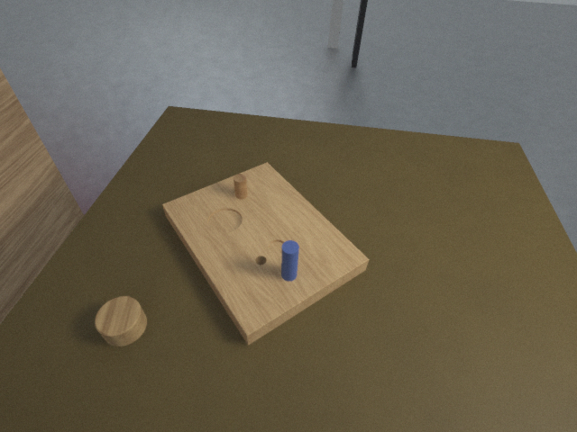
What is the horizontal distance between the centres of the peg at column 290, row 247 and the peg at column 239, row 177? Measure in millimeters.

approx. 125 millimetres

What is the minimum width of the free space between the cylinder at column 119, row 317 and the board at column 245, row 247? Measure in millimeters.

approx. 64 millimetres

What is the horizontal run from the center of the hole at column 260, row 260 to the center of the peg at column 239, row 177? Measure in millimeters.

approx. 99 millimetres

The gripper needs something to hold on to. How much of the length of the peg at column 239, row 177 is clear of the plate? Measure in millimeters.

approx. 27 millimetres

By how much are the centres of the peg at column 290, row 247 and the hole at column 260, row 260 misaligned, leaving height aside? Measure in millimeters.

approx. 33 millimetres

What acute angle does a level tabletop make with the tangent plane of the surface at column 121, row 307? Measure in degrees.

approx. 0°

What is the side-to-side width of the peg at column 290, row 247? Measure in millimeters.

approx. 15 millimetres

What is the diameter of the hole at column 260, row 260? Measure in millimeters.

approx. 11 millimetres

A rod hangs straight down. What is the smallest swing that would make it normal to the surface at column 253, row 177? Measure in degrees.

approx. 0°

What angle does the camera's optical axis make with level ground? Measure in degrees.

approx. 46°

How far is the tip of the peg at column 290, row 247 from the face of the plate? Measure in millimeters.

approx. 43 millimetres

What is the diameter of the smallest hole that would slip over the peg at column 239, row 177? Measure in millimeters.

approx. 15 millimetres

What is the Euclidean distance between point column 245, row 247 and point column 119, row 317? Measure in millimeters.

approx. 130 millimetres

